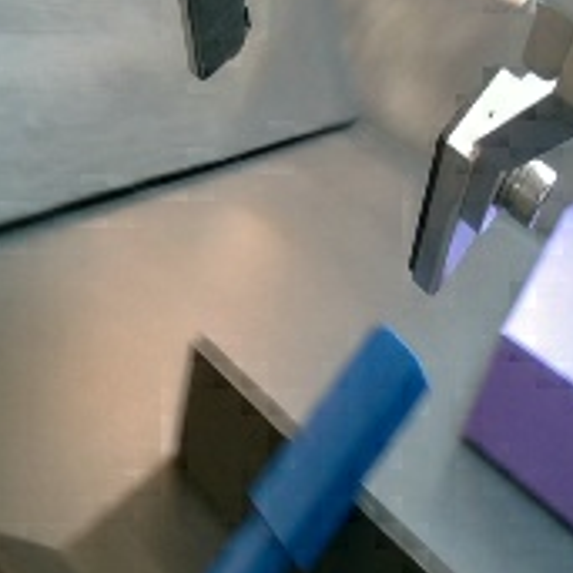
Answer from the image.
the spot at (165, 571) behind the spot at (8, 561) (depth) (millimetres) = 42
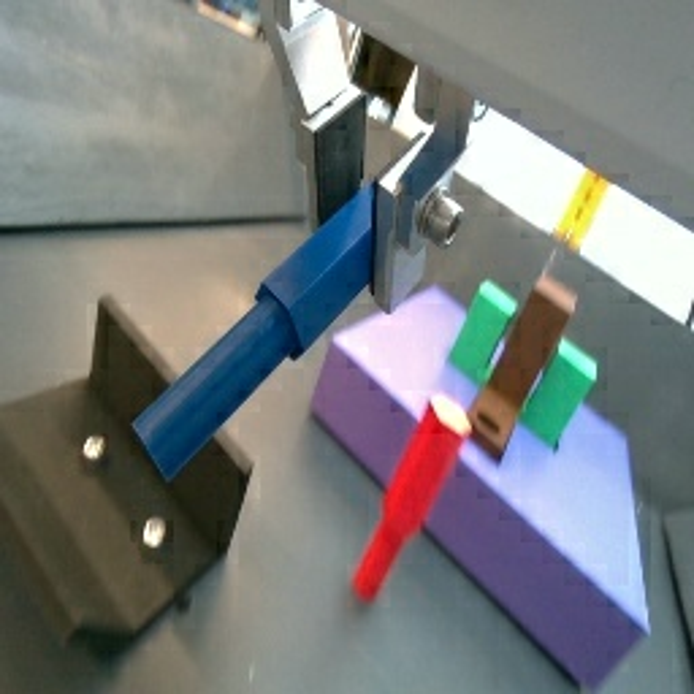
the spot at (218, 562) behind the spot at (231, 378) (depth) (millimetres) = 105
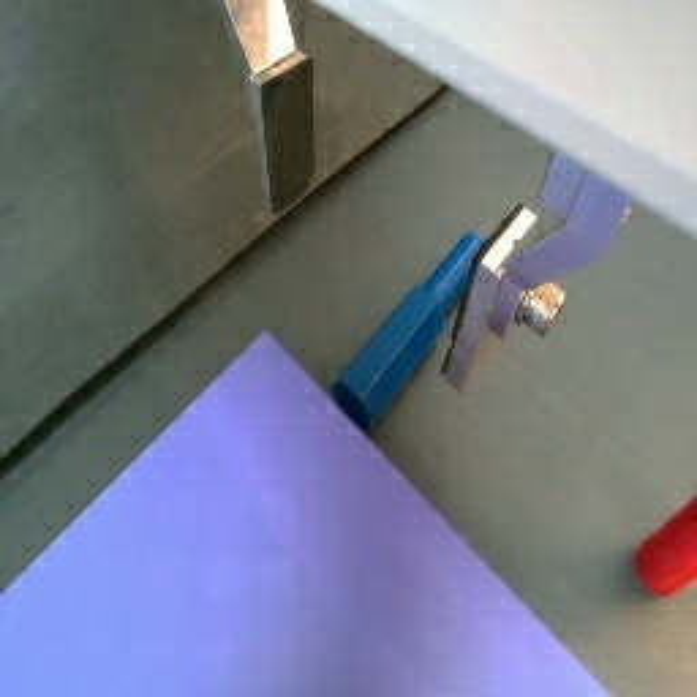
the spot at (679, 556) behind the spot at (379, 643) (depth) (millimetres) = 40
